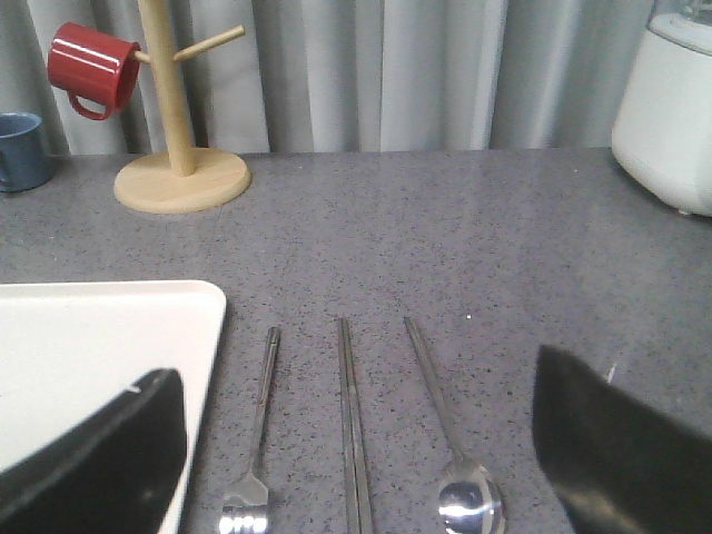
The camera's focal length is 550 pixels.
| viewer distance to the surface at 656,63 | 54.5 centimetres |
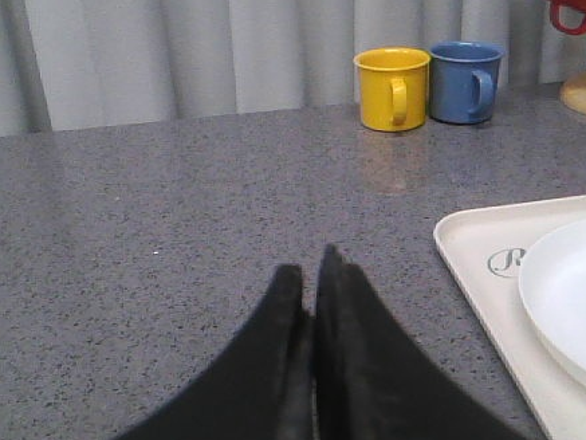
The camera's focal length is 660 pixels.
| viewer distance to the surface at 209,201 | 54.5 centimetres |
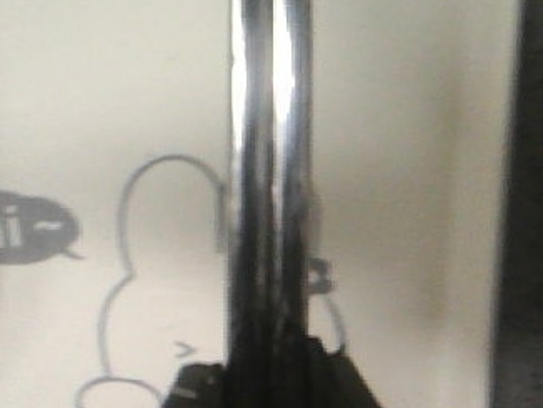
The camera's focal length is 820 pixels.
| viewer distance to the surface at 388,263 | 19.5 centimetres |
